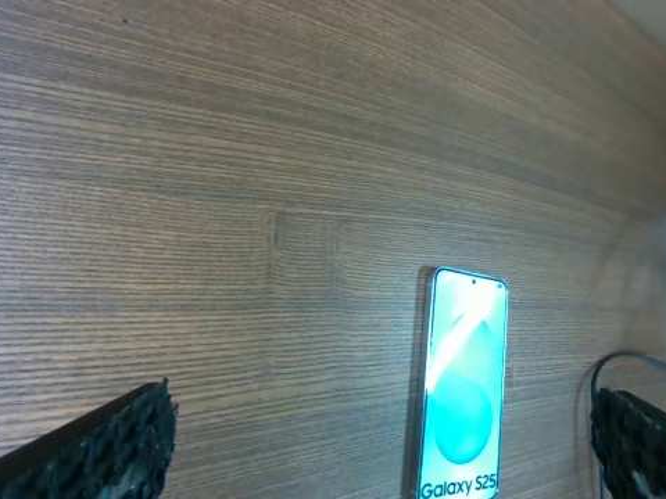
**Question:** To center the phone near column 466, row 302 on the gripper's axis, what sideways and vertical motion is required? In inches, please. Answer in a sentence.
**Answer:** Move the gripper 1.9 inches right and 3.4 inches down.

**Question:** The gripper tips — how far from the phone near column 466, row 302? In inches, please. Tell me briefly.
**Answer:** Around 8.0 inches, I'd say.

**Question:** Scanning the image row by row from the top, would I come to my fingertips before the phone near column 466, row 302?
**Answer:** No.

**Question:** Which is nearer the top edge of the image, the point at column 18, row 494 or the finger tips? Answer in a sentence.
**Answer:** The finger tips are nearer the top of the image than the point at column 18, row 494.

